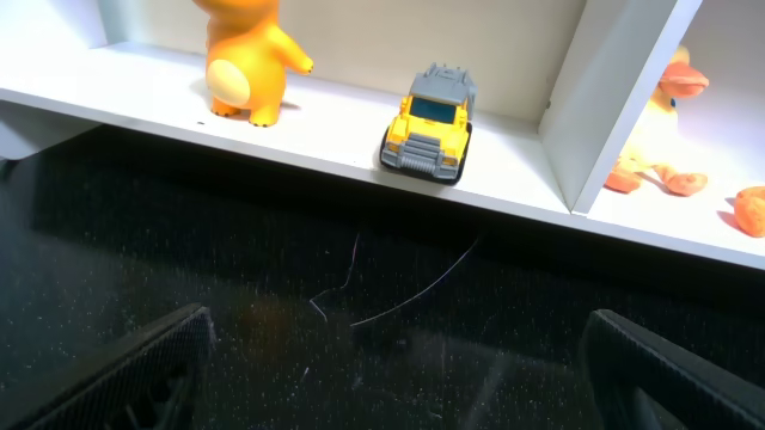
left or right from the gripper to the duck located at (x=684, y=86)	Right
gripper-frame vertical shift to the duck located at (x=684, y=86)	Up 29 mm
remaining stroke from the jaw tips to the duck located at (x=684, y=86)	274 mm
